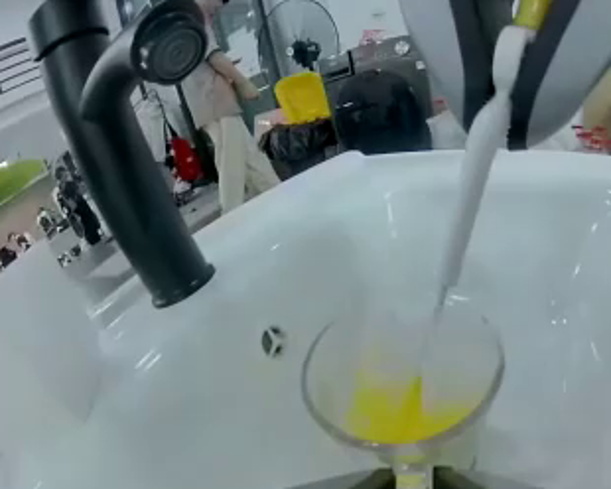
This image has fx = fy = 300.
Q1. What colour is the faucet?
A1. The faucet is black.

Q2. Is the small drain at (276, 342) set back farther from the camera than the spot at (531, 123)?
A2. Yes.

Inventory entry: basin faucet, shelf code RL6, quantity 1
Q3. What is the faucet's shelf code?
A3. RL6

Q4. Does the spot at (300, 261) fall at a range of less than 40 centimeters from the camera?
A4. Yes.

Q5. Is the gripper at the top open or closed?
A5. Closed on a handle

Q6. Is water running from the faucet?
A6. No, no water is coming out of the faucet.

Q7. Camera distance of the spot at (481, 131)? Tell me briefly.
A7. Around 7.5 centimeters.

